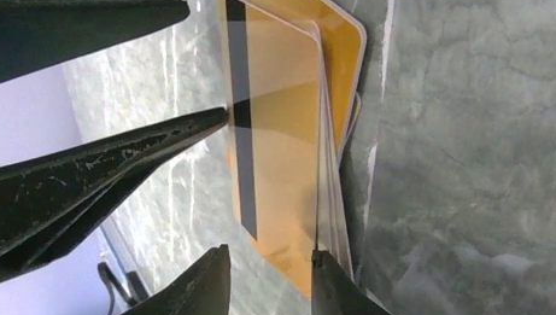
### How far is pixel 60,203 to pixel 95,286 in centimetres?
about 71.5 centimeters

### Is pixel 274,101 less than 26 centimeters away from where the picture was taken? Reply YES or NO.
YES

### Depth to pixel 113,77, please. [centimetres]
about 35.8 centimeters

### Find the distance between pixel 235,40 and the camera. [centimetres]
about 16.5 centimeters

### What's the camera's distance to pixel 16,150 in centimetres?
about 63.5 centimeters

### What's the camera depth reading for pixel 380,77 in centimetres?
about 11.5 centimeters

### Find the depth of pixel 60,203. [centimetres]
about 13.2 centimeters

